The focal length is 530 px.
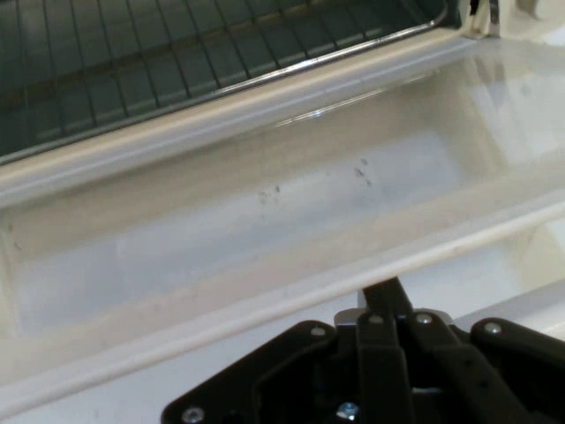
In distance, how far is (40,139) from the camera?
0.371 metres

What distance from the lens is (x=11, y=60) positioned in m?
0.410

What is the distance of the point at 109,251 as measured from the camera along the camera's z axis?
371mm

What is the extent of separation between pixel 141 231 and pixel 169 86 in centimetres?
10.7

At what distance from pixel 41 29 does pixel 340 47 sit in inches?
9.35

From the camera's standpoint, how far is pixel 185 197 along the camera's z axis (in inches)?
15.17

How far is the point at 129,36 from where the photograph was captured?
1.360 feet

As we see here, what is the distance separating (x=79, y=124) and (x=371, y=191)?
0.687 feet

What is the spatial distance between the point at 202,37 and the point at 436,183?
20.6cm

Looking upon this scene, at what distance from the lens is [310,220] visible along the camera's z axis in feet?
1.187

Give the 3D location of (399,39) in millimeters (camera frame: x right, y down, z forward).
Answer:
(84, -124, 388)

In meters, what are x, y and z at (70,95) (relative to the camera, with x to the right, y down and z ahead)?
(-0.154, -0.084, 0.391)

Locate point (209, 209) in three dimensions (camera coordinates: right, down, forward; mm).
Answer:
(-52, -1, 377)

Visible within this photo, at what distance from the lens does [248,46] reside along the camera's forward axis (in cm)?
40.0

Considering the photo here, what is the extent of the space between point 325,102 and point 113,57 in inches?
6.42

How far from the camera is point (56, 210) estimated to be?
390 millimetres

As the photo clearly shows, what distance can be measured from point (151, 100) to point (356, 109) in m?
0.153

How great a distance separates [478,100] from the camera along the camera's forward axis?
0.402 metres
